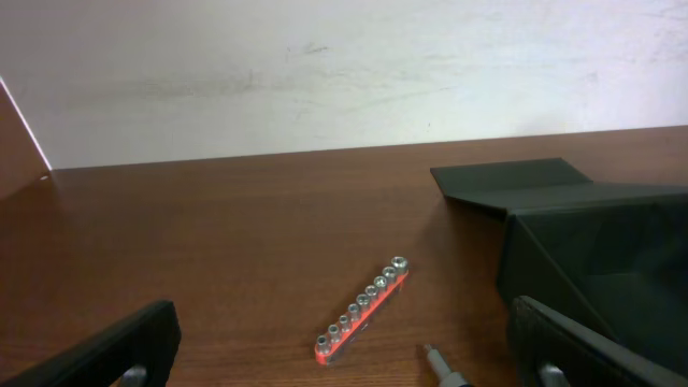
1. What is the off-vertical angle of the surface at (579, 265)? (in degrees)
3
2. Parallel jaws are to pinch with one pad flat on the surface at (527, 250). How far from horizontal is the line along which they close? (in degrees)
1
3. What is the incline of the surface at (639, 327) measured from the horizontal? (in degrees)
1
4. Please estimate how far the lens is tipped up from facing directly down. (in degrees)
59
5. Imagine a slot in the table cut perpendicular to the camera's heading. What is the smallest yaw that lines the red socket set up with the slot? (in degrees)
49
